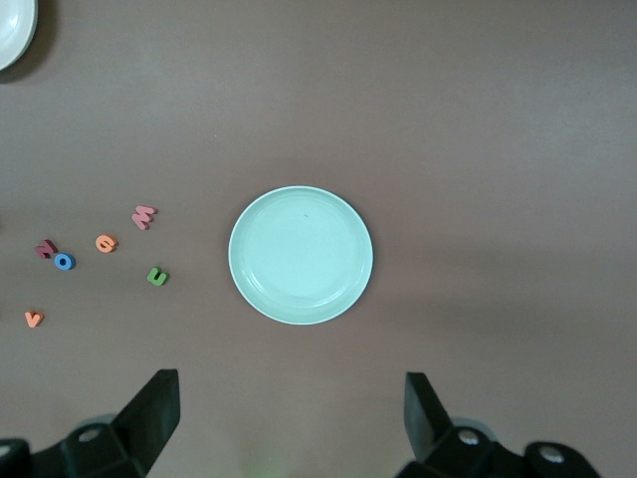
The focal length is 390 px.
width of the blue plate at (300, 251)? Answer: approximately 19.8 cm
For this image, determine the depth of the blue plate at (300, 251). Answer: approximately 55.0 cm
